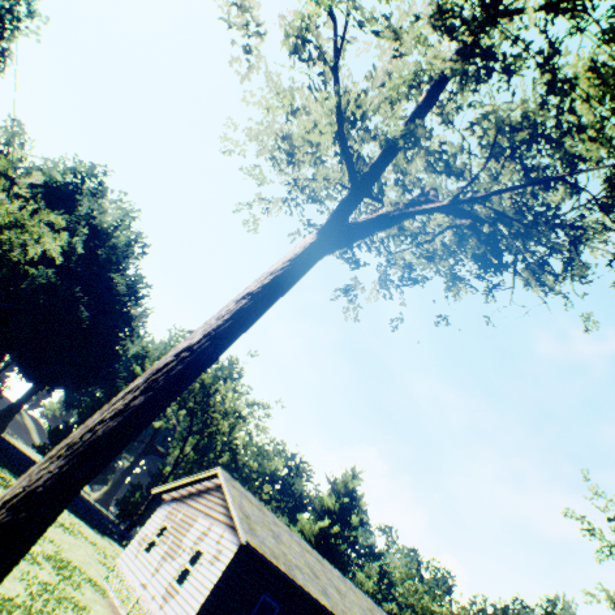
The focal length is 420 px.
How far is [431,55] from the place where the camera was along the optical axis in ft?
23.3

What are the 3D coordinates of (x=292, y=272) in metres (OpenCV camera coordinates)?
(-0.22, -0.65, 7.52)

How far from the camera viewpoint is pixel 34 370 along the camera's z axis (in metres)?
59.7

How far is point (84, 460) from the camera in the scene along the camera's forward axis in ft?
17.6

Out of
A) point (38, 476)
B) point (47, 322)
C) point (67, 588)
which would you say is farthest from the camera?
point (47, 322)

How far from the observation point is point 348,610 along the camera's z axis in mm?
19492

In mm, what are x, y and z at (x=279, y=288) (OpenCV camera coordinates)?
(-442, -360, 7313)

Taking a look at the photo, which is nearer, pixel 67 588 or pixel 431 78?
pixel 431 78

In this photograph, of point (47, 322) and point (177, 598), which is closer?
point (177, 598)

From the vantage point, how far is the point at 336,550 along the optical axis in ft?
219

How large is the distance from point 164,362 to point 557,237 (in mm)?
12361

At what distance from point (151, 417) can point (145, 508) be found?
54846 millimetres

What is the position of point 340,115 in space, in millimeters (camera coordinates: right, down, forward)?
(729, -4028, 8447)

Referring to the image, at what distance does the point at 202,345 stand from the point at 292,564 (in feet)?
51.3

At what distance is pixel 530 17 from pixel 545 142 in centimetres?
673

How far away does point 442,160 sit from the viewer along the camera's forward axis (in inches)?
521

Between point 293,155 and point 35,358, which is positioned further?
point 35,358

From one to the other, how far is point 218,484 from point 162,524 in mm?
3925

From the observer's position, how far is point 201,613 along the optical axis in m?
16.1

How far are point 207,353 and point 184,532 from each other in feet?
59.9

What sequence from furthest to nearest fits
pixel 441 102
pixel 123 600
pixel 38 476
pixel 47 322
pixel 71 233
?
1. pixel 71 233
2. pixel 47 322
3. pixel 123 600
4. pixel 441 102
5. pixel 38 476

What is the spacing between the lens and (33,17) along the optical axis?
58557mm

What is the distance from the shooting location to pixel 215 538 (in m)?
18.8
